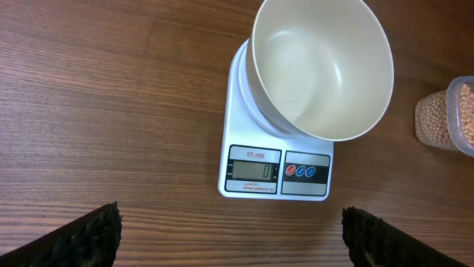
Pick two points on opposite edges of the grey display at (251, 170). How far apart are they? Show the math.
True span ≈ 4.9 cm
Endpoints: (233, 169), (272, 172)
Span in the image = √((272 - 233)² + (172 - 169)²) = 39 px
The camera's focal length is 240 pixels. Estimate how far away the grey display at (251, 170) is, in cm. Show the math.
Depth = focal length · true span / span in the image = 240 · 4.9 / 39 = 30.2 cm
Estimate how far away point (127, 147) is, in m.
0.266
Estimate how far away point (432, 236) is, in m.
0.388
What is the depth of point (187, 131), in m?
0.288
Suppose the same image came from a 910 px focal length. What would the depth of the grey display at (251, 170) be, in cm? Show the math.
Depth = focal length · true span / span in the image = 910 · 4.9 / 39 = 114.3 cm
